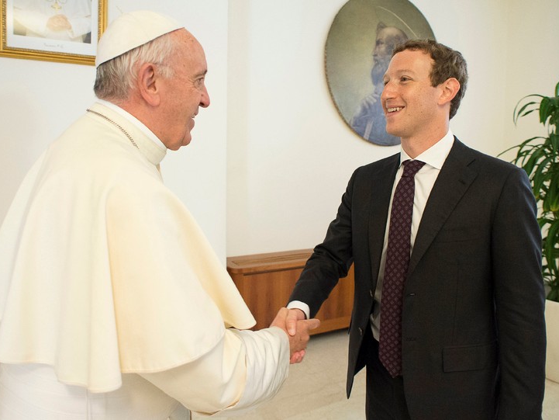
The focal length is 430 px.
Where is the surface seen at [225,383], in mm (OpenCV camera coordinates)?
(-126, 401, 1006)

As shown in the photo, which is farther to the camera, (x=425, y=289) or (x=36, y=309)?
(x=425, y=289)

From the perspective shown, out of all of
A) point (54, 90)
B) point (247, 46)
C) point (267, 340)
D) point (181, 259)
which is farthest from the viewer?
point (247, 46)

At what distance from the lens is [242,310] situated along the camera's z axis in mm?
1152

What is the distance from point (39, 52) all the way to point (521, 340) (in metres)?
2.73

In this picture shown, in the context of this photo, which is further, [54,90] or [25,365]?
[54,90]

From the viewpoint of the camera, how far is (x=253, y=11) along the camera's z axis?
374cm

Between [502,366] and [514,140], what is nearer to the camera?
[502,366]

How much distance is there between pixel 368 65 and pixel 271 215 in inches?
70.6

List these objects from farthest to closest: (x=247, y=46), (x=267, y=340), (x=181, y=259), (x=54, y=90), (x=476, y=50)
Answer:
1. (x=476, y=50)
2. (x=247, y=46)
3. (x=54, y=90)
4. (x=267, y=340)
5. (x=181, y=259)

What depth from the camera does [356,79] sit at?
4.27 metres

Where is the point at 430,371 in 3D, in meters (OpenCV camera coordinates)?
(0.49, 0.52, 1.42)

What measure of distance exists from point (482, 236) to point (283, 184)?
2.74m

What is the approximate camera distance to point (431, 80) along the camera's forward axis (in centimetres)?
162

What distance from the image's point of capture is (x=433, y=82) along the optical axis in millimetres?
1616

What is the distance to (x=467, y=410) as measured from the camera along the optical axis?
4.64 ft

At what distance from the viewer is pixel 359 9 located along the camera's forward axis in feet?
13.9

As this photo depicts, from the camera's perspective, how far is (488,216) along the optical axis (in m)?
1.39

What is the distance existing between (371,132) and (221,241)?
2160 millimetres

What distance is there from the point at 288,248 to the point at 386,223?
2.57 meters

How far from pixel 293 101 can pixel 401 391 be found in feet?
9.76

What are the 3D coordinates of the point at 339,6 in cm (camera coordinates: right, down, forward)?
(58, -194, 417)

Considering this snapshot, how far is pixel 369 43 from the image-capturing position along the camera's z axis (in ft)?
14.2
